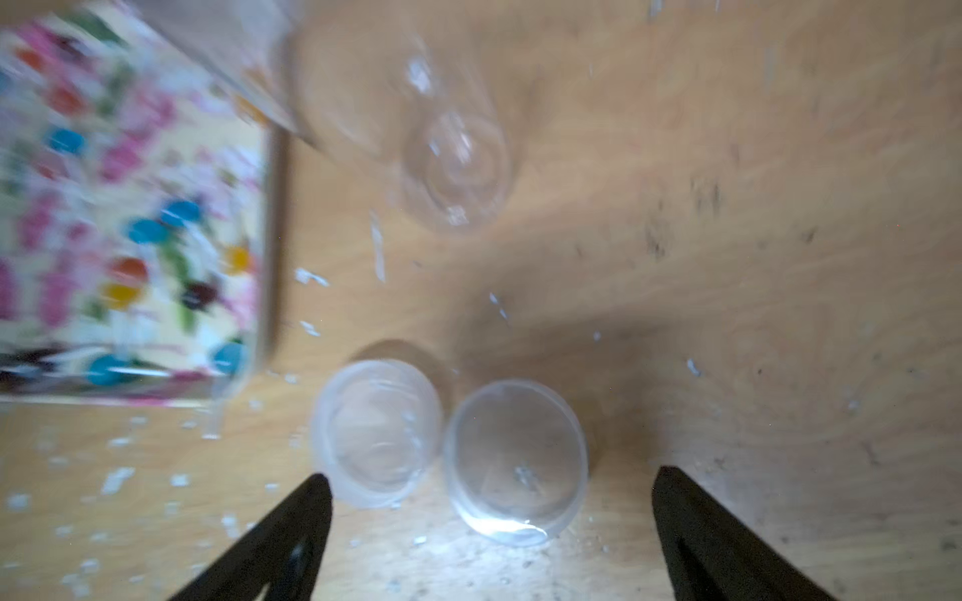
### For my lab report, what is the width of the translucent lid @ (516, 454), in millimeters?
57

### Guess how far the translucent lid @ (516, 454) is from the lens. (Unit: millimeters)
133

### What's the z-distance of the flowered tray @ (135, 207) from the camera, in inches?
7

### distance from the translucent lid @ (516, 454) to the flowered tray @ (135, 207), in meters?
0.24

